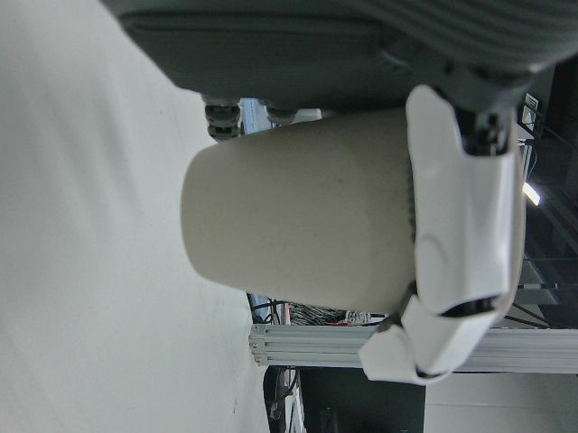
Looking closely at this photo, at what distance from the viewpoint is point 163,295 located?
438mm

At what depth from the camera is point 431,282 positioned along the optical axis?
0.083 m

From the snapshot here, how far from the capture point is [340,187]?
0.357 ft

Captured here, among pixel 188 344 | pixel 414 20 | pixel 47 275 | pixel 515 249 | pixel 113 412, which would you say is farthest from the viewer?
pixel 188 344

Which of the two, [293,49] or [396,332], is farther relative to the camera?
[396,332]

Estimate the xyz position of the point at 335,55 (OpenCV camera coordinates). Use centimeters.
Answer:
(0.9, -3.0, 8.0)

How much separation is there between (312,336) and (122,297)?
0.427 meters

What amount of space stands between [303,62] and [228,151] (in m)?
0.057

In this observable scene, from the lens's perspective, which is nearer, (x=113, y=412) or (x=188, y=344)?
(x=113, y=412)

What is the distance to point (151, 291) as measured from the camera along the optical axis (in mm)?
409

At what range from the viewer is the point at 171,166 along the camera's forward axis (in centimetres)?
45.9

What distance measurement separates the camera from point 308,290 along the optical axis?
0.386 feet

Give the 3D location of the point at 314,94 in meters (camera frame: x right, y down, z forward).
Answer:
(0.006, -0.028, 0.096)

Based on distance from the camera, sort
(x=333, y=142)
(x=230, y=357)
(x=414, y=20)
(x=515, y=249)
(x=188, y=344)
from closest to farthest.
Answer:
(x=414, y=20) < (x=515, y=249) < (x=333, y=142) < (x=188, y=344) < (x=230, y=357)

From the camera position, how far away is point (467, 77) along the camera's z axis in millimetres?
68

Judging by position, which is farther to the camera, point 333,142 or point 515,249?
point 333,142

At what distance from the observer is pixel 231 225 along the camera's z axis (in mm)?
125

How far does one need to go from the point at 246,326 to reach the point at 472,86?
0.742m

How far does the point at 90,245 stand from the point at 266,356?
53.5 cm

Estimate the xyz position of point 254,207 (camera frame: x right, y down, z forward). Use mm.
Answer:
(-11, -2, 121)

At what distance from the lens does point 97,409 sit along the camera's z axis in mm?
322

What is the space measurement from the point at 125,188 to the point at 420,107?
0.333m

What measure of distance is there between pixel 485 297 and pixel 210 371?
1.817 feet
